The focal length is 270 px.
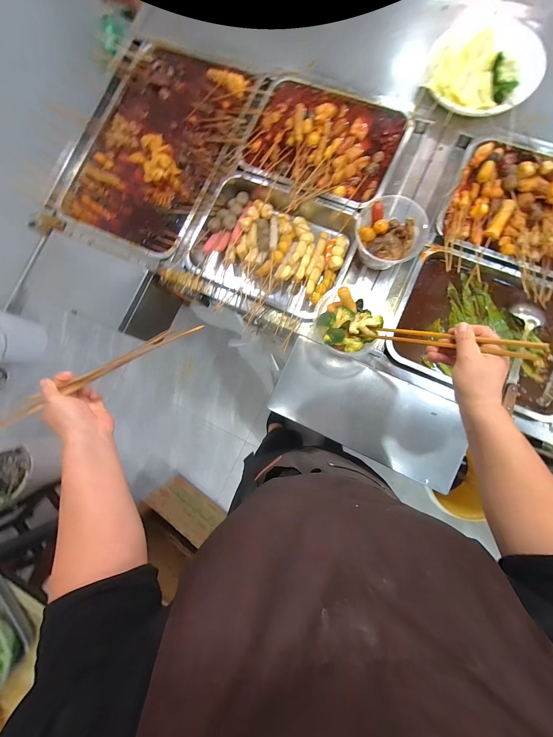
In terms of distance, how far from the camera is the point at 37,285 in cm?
132.6

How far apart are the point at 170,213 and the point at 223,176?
169 mm

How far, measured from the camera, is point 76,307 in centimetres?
141.0

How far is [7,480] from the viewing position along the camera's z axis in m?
1.213

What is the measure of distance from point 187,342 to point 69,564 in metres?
1.294

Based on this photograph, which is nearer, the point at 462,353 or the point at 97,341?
the point at 462,353

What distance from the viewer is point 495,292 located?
62.8 cm

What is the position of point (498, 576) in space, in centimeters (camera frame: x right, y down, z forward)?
(17.3, 16.2, 20.9)

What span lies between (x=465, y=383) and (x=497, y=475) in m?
0.126

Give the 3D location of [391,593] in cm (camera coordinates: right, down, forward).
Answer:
(8.8, 17.1, 20.5)

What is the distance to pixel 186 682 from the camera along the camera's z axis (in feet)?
0.505

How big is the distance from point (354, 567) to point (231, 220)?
2.494 feet

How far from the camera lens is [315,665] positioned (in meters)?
0.159

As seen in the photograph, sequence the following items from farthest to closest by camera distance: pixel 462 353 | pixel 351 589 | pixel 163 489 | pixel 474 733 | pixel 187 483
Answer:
pixel 187 483 → pixel 163 489 → pixel 462 353 → pixel 351 589 → pixel 474 733

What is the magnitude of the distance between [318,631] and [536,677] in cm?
12.2

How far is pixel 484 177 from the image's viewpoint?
62.2cm

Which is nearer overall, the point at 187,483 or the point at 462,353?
the point at 462,353

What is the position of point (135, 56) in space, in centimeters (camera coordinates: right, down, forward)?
(-40.8, -90.1, 77.5)

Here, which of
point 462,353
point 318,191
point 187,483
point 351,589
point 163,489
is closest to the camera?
point 351,589

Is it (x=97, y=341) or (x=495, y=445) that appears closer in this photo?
(x=495, y=445)

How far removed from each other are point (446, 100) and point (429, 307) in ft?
1.540

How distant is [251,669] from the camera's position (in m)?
0.161

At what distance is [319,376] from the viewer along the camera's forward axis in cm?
62.3
